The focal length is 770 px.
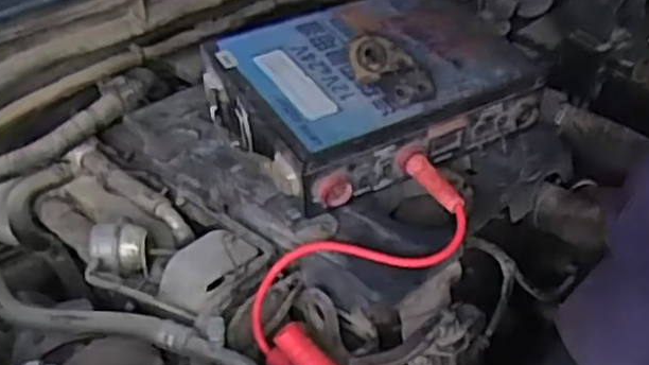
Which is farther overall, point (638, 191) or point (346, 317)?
point (346, 317)

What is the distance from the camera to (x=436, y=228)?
2.396ft

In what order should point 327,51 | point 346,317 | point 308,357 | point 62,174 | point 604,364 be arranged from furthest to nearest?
point 62,174 → point 327,51 → point 346,317 → point 308,357 → point 604,364

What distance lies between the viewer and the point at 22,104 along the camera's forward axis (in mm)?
839

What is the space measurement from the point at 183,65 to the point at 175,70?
0.03 metres

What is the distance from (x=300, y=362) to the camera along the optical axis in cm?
65.2

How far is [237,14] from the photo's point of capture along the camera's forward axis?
98.1cm

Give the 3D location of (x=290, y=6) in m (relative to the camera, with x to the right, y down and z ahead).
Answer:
(-0.041, -0.228, 1.034)

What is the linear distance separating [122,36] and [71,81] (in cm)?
7.2

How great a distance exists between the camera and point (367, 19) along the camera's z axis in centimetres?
86.4

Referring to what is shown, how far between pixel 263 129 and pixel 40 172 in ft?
1.04

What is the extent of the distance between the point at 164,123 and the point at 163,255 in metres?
0.15

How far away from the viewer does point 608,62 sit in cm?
98.7

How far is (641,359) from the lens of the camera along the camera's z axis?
13.95 inches

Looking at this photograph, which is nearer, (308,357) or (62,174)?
(308,357)

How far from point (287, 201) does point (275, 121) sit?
7.5 cm

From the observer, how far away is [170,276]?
79.1cm

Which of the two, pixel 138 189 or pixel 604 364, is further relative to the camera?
pixel 138 189

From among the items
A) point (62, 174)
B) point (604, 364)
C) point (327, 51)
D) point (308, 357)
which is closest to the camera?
point (604, 364)

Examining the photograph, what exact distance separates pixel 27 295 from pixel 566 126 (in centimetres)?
67.3

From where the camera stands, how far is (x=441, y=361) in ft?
2.15

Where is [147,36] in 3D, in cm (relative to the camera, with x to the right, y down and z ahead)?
(-18.9, -15.9, 89.2)

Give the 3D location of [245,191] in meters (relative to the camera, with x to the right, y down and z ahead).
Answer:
(-0.076, 0.010, 0.786)
